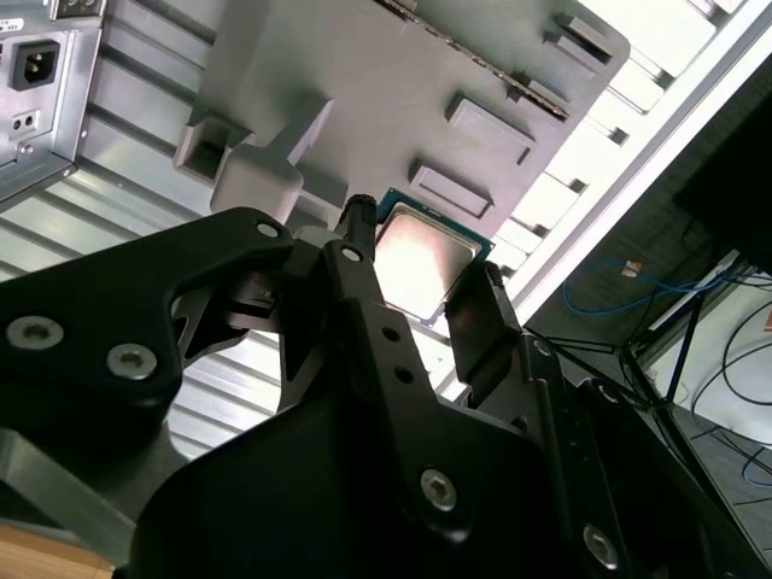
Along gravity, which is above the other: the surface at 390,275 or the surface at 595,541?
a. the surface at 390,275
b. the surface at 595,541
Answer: b
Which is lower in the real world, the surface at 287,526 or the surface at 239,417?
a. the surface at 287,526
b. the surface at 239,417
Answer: b
